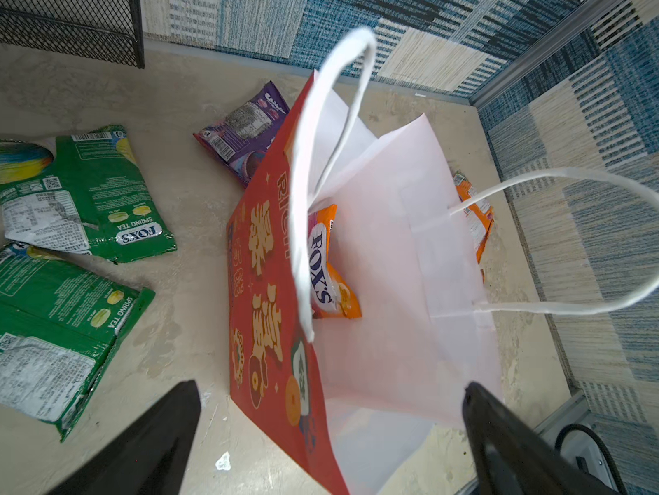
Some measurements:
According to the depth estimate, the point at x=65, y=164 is 29.5 cm from the camera.
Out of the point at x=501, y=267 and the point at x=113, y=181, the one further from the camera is the point at x=501, y=267.
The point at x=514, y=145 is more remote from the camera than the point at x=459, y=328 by 52.6 cm.
